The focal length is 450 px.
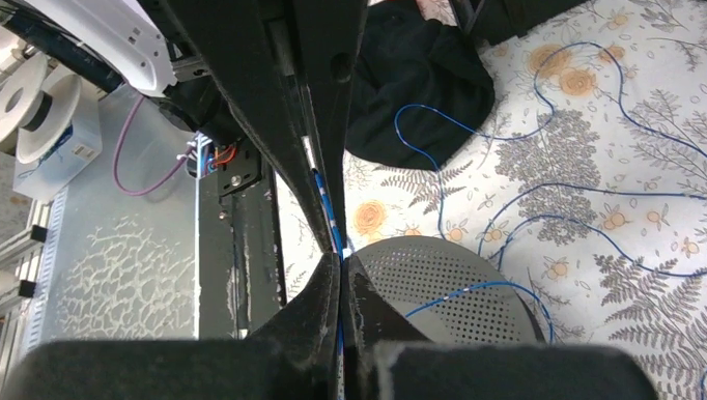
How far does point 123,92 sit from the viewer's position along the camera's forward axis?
873 mm

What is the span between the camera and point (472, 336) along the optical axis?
317 mm

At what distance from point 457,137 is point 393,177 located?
0.080m

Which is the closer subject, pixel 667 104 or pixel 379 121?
pixel 667 104

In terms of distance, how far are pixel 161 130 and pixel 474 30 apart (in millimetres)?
535

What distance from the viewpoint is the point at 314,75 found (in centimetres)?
13.5

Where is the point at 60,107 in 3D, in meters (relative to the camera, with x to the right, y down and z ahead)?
(-0.551, -0.174, 0.828)

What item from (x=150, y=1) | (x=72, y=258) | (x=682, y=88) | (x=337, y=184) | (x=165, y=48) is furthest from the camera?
(x=72, y=258)

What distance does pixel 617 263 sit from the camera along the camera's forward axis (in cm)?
35.0

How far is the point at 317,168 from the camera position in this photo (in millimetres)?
161

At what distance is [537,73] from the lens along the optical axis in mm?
444

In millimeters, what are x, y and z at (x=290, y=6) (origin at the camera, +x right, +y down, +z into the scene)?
(-16, -50, 117)

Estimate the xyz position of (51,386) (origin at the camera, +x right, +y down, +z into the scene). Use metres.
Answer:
(-0.022, 0.013, 0.031)

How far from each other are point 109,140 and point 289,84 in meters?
0.817

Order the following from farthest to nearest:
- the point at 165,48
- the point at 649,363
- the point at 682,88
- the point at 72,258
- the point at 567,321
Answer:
the point at 72,258
the point at 165,48
the point at 682,88
the point at 567,321
the point at 649,363

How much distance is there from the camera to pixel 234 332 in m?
0.502

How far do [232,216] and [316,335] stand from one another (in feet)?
1.707

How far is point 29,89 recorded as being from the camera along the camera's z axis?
2.585 feet

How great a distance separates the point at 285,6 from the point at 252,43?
0.52 inches

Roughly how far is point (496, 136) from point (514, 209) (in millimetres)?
81

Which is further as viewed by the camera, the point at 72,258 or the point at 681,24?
the point at 72,258

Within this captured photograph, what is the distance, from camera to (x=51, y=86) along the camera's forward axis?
0.886 metres

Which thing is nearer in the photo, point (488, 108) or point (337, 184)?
point (337, 184)
